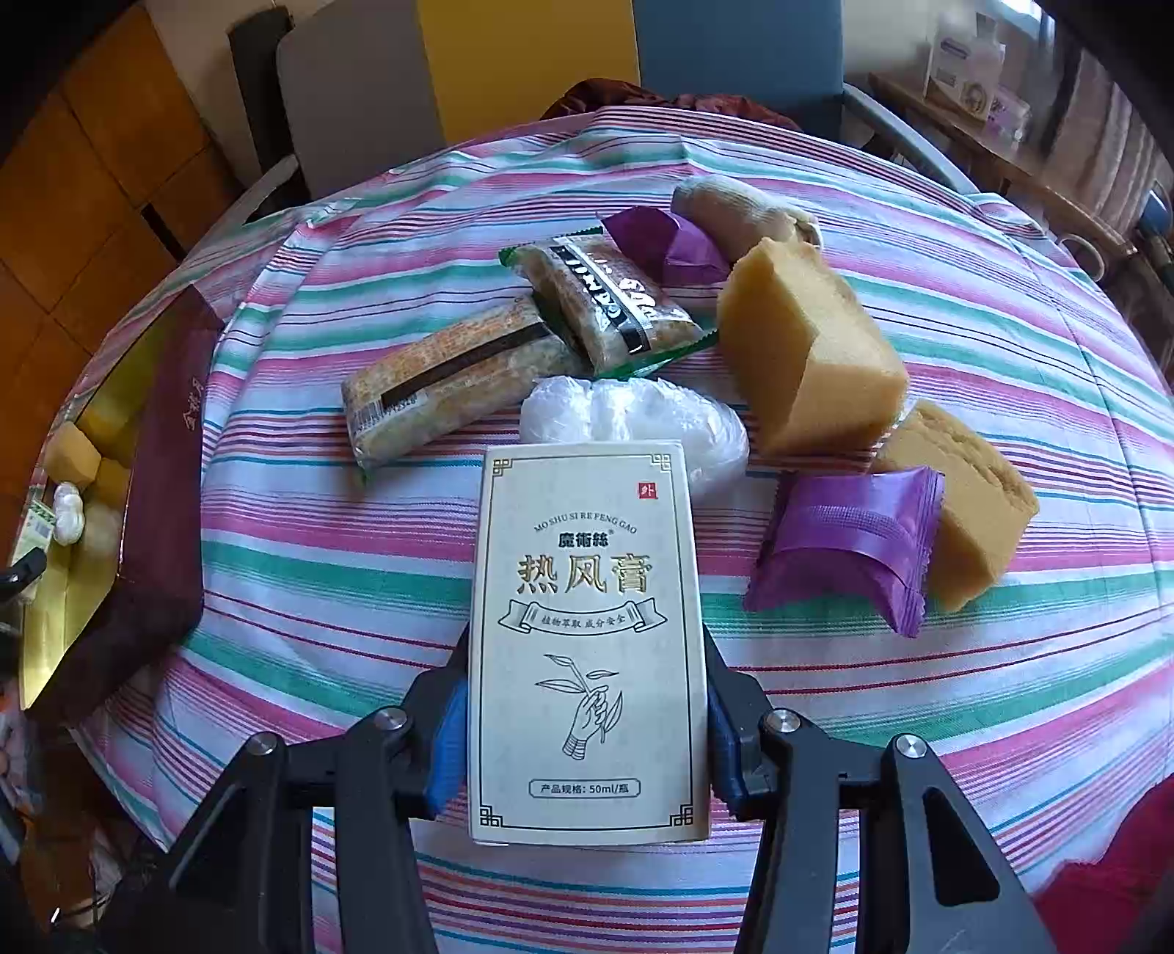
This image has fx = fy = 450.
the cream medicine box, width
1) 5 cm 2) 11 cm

1

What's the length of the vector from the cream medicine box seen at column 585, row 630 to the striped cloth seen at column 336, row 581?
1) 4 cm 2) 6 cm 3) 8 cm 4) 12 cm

4

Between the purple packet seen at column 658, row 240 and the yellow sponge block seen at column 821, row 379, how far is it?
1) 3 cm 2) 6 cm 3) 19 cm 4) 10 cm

4

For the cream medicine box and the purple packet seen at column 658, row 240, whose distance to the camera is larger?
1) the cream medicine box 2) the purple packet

2

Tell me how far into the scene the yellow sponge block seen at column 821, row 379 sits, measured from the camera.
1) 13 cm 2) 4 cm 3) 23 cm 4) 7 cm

1

